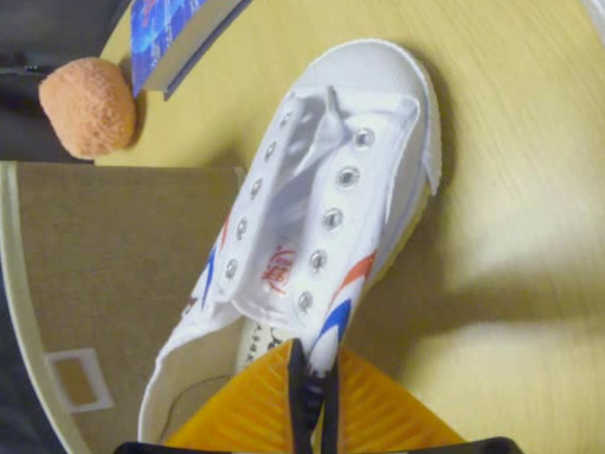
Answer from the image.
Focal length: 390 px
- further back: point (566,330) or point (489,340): Point (489,340).
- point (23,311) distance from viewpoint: 13.5 cm.
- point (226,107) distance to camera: 27.0 cm.
